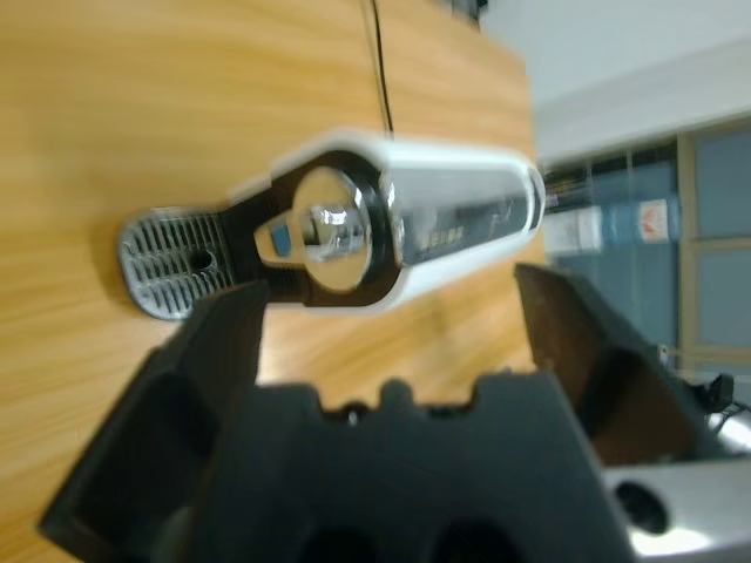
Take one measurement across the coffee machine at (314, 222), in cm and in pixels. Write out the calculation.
Real size ≈ 31.1 cm
Opposite edges: (122, 230), (541, 213)
Size in the image = √((541 − 122)² + (230 − 213)²) = 419 px
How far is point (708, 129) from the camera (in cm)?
191.7
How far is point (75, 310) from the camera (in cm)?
23.7
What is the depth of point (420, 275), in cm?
18.2
